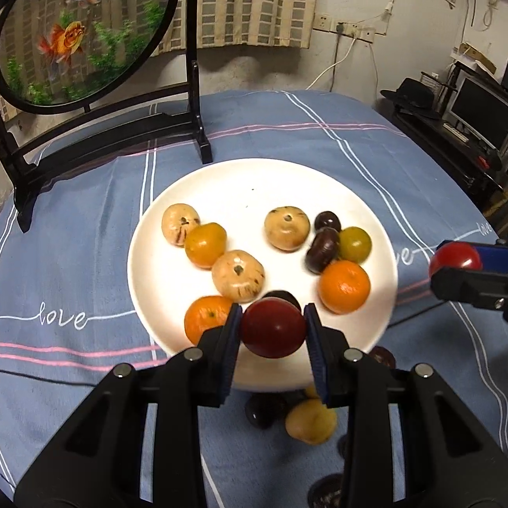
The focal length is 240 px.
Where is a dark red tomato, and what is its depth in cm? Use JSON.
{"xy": [272, 327], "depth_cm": 10.3}
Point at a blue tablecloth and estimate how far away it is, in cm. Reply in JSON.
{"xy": [76, 254], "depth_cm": 21.6}
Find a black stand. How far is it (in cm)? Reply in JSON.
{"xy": [115, 135], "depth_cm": 29.2}
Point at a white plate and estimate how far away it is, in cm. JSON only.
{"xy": [256, 183], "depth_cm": 28.9}
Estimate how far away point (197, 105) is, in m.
0.312
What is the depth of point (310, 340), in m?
0.101
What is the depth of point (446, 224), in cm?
28.7
